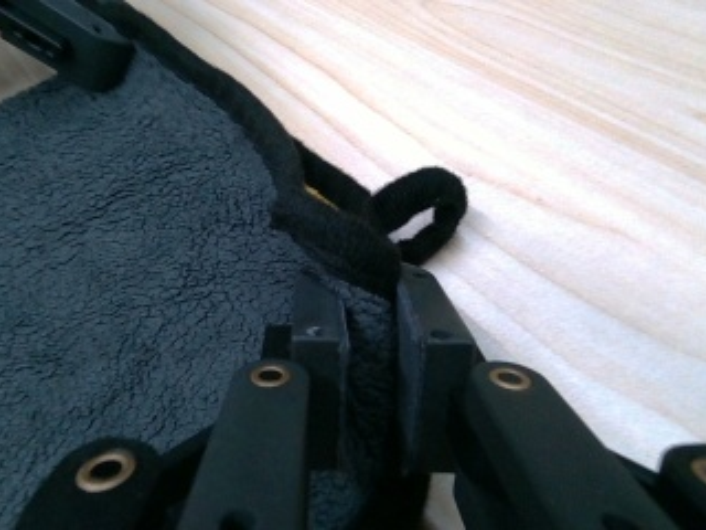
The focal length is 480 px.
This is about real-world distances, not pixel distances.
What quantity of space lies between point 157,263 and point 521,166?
102mm

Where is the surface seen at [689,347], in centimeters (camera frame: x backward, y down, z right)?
(-10.9, 1.8, 7.2)

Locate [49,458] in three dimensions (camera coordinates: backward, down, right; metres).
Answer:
(-0.083, 0.035, -0.056)

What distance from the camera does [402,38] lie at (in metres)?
0.17

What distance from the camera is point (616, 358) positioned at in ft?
0.36

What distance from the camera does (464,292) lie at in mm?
121

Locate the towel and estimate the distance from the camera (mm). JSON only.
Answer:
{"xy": [67, 308], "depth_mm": 104}

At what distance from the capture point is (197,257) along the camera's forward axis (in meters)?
0.11

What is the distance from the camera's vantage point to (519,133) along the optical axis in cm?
14.6

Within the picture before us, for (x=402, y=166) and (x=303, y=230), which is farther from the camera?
(x=402, y=166)

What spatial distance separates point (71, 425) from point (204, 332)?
3.0 cm

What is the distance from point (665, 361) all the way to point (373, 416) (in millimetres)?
68

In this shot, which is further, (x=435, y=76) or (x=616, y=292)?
(x=435, y=76)

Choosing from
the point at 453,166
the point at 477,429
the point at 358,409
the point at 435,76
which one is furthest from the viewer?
the point at 435,76

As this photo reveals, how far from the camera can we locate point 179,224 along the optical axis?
0.392ft

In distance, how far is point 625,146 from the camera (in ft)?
0.46

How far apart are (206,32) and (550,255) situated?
159 millimetres

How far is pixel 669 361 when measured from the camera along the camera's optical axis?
0.11 m
